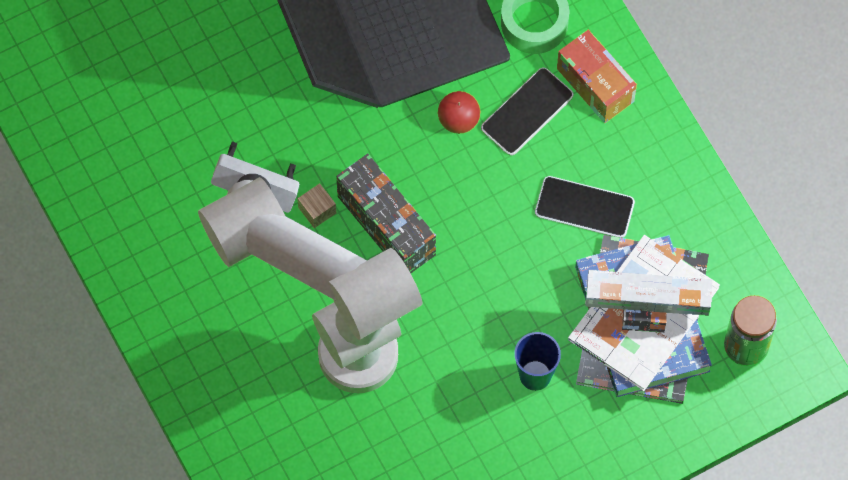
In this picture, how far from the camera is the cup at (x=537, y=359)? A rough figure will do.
About 18 ft.

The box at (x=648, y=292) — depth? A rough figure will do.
About 17 ft.

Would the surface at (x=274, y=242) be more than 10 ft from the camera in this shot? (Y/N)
Y.

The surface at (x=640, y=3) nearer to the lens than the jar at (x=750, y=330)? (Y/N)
N.

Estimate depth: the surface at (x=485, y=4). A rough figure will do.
About 18 ft.

